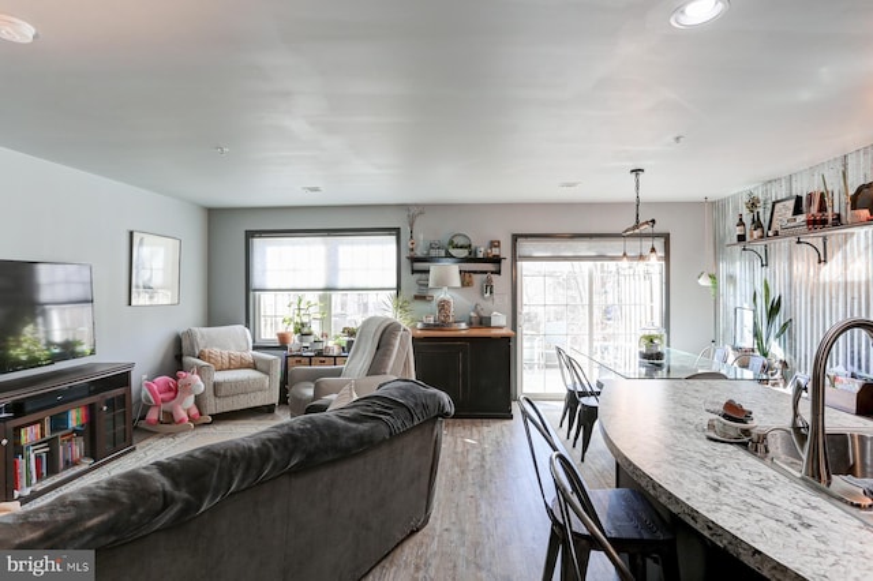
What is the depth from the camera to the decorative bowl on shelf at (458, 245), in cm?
580.9
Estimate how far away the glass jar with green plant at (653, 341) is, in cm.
376.0
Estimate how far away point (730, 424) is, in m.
1.562
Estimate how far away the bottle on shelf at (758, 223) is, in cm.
434.0
